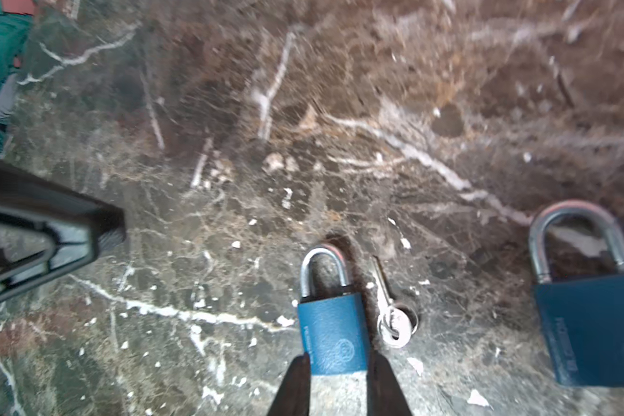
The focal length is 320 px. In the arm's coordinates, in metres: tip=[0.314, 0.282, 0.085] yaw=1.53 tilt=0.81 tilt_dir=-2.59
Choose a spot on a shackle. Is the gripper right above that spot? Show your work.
Shackle: at (582, 208)
Where the gripper would land: (409, 322)
Gap right in the image: about 0.074 m
Gap up in the image: about 0.048 m
Image right, in the arm's axes = (cos(yaw), sin(yaw)) = (cos(1.53), sin(1.53)) = (0.041, 0.999)
Image up, in the arm's axes = (-sin(yaw), cos(yaw)) = (-0.999, 0.041)
Move = gap right * image right + gap up * image up = 0.074 * (0.041, 0.999) + 0.048 * (-0.999, 0.041) = (-0.045, 0.076) m
Goal = tip + move = (0.314, 0.282) + (-0.045, 0.076) = (0.269, 0.358) m
Distance to move = sqrt((-0.045)^2 + 0.076^2) = 0.088 m
Lined up (within 0.02 m)? 0.088 >= 0.02, so no
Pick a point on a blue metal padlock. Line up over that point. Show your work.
Blue metal padlock: at (611, 344)
Where the gripper would land: (409, 322)
Gap right in the image: about 0.076 m
Gap up in the image: about 0.003 m
Image right, in the arm's axes = (cos(yaw), sin(yaw)) = (cos(1.53), sin(1.53)) = (0.041, 0.999)
Image up, in the arm's axes = (-sin(yaw), cos(yaw)) = (-0.999, 0.041)
Move = gap right * image right + gap up * image up = 0.076 * (0.041, 0.999) + 0.003 * (-0.999, 0.041) = (0.000, 0.076) m
Goal = tip + move = (0.314, 0.282) + (0.000, 0.076) = (0.314, 0.358) m
Distance to move = sqrt(0.000^2 + 0.076^2) = 0.076 m
Lined up to begin with (within 0.02 m)? 0.076 >= 0.02, so no
